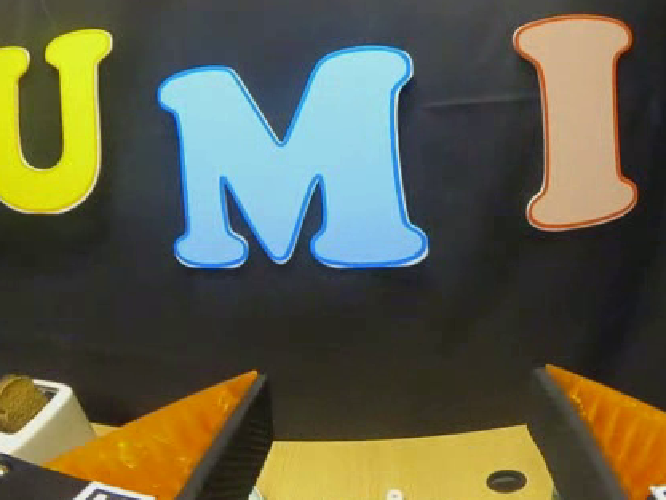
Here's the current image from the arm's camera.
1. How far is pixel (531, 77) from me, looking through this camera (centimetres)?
Around 54.6 cm
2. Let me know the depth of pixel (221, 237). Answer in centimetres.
Around 66.2 cm
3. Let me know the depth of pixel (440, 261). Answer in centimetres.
Around 62.4 cm
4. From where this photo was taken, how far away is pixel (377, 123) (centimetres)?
Around 59.0 cm
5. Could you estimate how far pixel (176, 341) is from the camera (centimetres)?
Around 71.9 cm
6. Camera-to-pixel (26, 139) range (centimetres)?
Around 68.8 cm
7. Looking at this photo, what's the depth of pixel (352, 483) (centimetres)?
Around 64.0 cm
